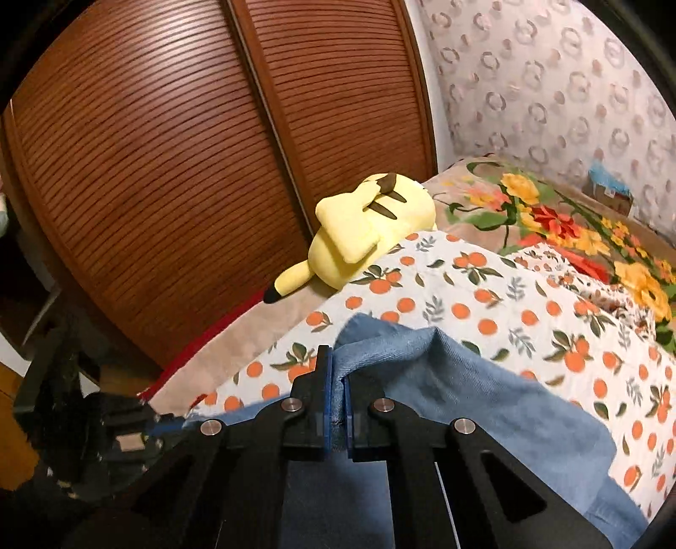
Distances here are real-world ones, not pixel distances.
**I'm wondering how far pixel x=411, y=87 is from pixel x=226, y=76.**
About 29.2in, straight-line.

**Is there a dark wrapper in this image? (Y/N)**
N.

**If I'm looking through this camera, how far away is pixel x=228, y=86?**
Maybe 18.8in.

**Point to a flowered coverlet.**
x=549, y=220

